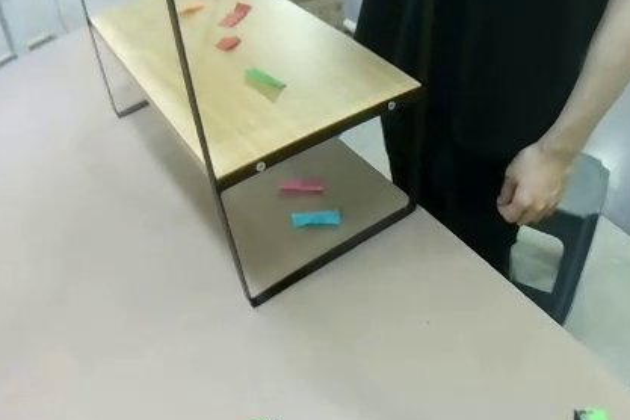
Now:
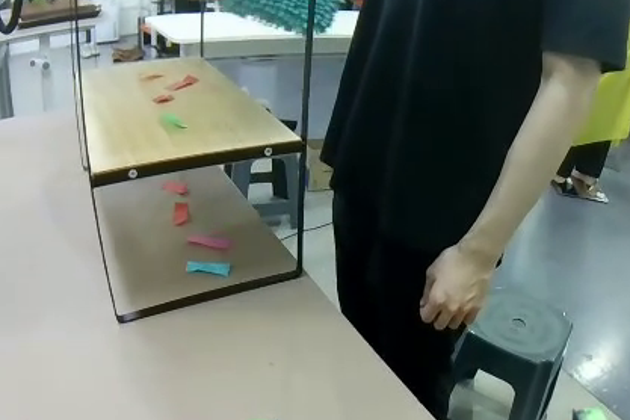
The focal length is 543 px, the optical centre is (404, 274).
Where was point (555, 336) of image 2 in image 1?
[596, 186]
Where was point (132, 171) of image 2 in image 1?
[259, 164]
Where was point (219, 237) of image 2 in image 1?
[311, 176]
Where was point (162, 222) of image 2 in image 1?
hidden
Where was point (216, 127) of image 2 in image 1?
[321, 80]
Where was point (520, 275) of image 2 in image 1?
hidden
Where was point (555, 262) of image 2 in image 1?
hidden
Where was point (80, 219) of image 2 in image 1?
[145, 184]
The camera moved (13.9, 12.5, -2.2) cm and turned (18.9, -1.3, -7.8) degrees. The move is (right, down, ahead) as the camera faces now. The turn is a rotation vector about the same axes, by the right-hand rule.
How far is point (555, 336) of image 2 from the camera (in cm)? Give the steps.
Same point in image 1: (596, 186)
Lens distortion: too large to triangulate
Depth: about 129.3 cm
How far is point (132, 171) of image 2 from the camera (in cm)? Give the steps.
Same point in image 1: (259, 164)
Lens distortion: too large to triangulate
Depth: about 42.3 cm
